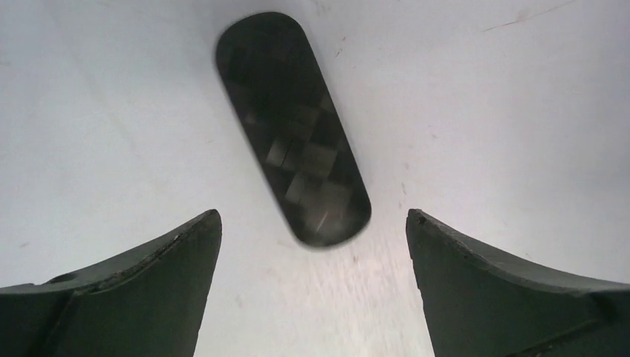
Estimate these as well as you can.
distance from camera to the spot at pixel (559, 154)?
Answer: approximately 24.2 centimeters
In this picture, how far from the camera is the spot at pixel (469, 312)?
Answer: approximately 8.9 centimeters
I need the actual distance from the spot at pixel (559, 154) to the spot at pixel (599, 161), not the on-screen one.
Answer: approximately 3.4 centimeters
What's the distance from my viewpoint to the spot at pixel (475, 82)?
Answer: approximately 22.8 centimeters
